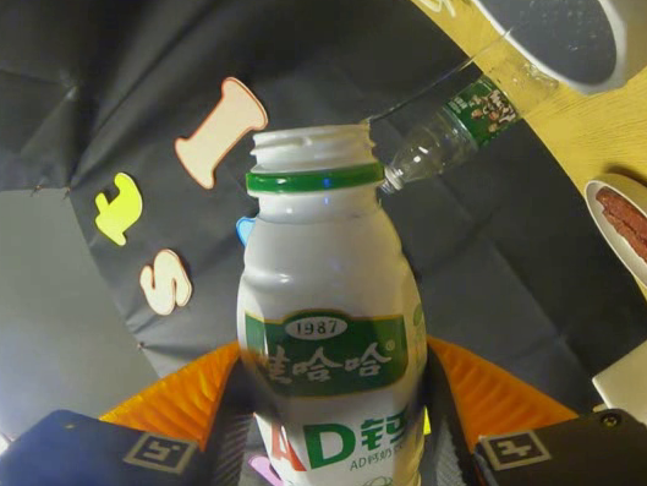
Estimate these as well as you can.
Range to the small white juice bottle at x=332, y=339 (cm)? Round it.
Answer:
10 cm
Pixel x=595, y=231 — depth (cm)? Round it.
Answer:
58 cm
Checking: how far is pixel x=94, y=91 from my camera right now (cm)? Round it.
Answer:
87 cm
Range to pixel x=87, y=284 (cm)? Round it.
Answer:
129 cm
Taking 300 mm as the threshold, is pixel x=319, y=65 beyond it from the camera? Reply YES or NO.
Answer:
YES
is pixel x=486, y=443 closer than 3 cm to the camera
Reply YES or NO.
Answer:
NO
